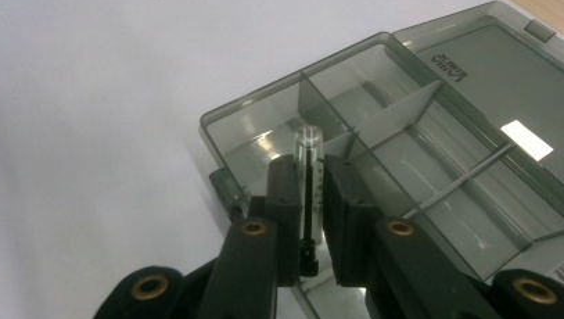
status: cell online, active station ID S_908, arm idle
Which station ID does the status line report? The active station ID is S_908.
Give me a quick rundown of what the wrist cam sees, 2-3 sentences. A black gripper holds a small clear tube-like item upright between its fingers. Behind it, a see-through grey-green plastic case with divided compartments lies open on a white surface.
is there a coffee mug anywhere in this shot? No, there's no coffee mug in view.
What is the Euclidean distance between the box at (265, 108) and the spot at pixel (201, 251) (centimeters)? 8.9
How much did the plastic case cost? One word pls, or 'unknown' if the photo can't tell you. Unknown
